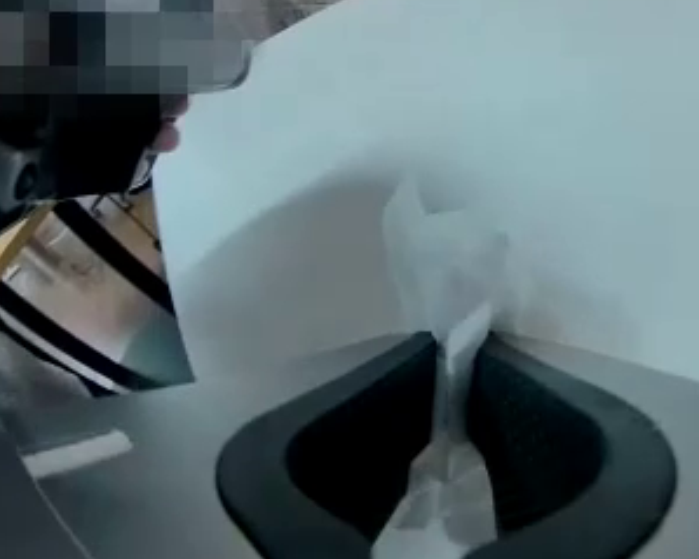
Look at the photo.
Q1. I need to know: is the spot at (334, 381) nearer the camera than the spot at (566, 283) is?
A1. Yes

Q2. Less than 9.9 cm between the lens and the spot at (604, 146)?
A2. No

Q3. Which of these is closer to the viewer: the spot at (458, 45) or the spot at (446, 149)?
A3. The spot at (446, 149)

Q4. Quick sanity check: the spot at (531, 88) more than 30 cm out from the camera?
A4. No

Q5. Straight-line distance, the spot at (334, 381) to the spot at (446, 19)? No need to be exact.
A5. 36 cm

Q6. Find the depth of the spot at (446, 19). No need to be exact.
A6. 29 cm

Q7. Distance between the spot at (458, 45) and the spot at (604, 146) please
No need to be exact.
A7. 18 cm

